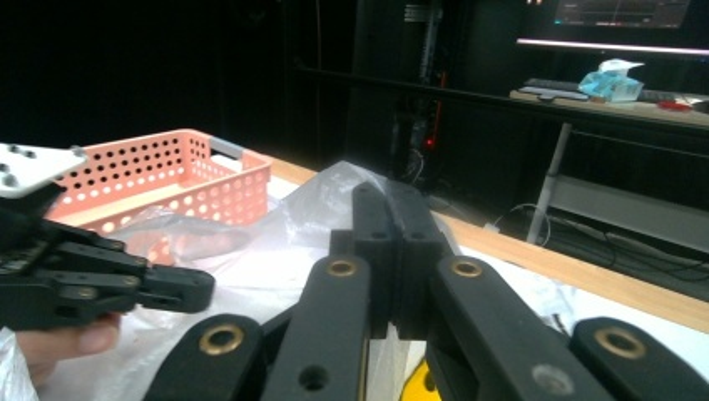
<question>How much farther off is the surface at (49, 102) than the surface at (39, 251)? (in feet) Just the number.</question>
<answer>2.7</answer>
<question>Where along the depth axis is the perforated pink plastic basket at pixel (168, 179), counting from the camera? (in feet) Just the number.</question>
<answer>1.8</answer>
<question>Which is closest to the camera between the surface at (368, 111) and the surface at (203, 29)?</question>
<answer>surface at (203, 29)</answer>
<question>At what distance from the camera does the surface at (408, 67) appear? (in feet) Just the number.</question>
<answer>6.4</answer>
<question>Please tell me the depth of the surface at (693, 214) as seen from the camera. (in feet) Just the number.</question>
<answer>4.3</answer>
